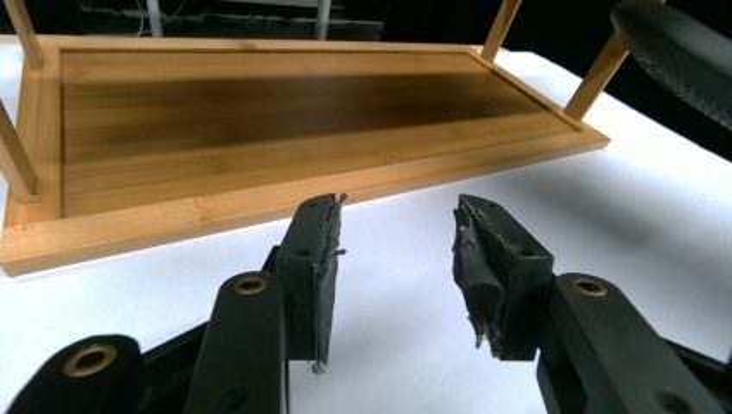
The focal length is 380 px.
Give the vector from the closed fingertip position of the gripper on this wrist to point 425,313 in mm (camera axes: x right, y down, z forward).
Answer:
(20, 46, 75)

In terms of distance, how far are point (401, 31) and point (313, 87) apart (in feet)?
4.765

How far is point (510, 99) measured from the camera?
40.5cm

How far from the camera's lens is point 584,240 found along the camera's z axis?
261 mm

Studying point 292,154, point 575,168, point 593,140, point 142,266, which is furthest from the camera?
point 593,140

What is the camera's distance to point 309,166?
24.7cm

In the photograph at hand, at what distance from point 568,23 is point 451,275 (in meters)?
1.101

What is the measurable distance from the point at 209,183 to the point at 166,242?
0.045 metres

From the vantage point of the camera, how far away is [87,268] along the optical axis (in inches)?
6.59

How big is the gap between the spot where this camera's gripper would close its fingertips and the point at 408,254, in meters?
0.105

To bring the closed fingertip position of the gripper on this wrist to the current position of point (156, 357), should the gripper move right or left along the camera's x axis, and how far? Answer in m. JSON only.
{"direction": "left", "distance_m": 0.045}

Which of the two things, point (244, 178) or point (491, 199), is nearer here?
point (244, 178)

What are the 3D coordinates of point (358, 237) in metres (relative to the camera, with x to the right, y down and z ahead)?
(-0.005, 0.017, 0.217)

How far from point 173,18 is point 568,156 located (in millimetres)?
2086

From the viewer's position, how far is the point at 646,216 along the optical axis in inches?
11.88

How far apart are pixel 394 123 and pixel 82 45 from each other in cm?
25.3

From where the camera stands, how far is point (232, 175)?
22.4 centimetres

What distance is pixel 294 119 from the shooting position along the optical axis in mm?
283

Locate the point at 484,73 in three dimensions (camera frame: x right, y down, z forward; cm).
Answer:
(14.2, -16.1, 44.8)

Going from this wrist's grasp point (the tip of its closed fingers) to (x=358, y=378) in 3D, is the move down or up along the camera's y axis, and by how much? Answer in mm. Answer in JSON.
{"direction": "down", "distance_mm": 65}

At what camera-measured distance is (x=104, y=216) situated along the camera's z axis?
0.178m

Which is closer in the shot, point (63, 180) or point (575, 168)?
point (63, 180)

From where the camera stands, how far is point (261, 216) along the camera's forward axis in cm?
20.6

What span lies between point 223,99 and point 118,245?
14.8cm

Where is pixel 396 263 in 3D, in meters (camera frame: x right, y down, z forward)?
(0.017, 0.031, 0.208)

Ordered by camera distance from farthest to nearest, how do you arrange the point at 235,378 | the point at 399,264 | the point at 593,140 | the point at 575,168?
the point at 593,140, the point at 575,168, the point at 399,264, the point at 235,378

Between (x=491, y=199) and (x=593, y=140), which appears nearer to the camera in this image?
(x=491, y=199)
